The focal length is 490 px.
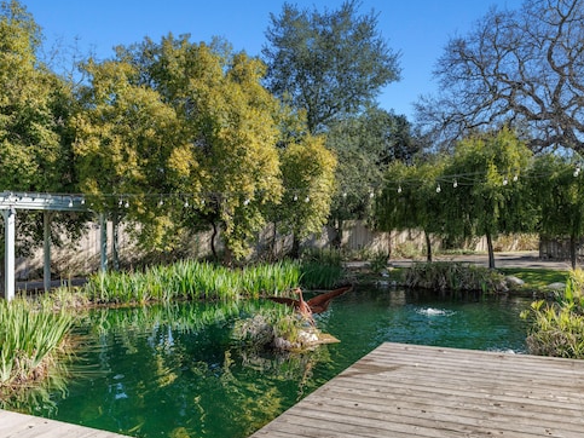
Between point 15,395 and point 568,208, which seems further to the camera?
point 568,208

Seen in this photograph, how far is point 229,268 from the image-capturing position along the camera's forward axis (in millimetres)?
13351

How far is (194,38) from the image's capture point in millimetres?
13252

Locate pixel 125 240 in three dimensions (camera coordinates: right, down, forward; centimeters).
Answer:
(-533, 69, 1610)

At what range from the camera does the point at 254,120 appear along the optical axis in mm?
11929

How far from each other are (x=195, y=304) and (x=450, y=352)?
7329 mm

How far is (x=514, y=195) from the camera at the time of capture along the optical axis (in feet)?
43.0

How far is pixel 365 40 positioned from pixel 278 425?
1710cm

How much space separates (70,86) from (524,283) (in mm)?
12729

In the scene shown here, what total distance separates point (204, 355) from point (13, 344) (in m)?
2.49

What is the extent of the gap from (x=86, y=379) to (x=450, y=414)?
472 cm

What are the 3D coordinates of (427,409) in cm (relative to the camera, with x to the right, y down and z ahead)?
(95, 133, 332)

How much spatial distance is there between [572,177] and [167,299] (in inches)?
432

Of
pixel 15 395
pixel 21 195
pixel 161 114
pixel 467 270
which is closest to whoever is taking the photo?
pixel 15 395

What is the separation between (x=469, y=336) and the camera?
7.99 metres

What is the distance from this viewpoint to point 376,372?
14.3 ft

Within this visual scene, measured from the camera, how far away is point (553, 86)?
1686 centimetres

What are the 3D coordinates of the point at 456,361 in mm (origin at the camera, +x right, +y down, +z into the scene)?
(1616, 1397, 4647)

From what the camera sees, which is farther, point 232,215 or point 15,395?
point 232,215

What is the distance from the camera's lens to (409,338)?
8.08 meters

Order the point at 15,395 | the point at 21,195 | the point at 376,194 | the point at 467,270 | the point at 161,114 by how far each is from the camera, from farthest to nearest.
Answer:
the point at 376,194, the point at 467,270, the point at 161,114, the point at 21,195, the point at 15,395

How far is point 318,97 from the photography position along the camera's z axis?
686 inches

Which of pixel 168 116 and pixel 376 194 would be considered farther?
pixel 376 194
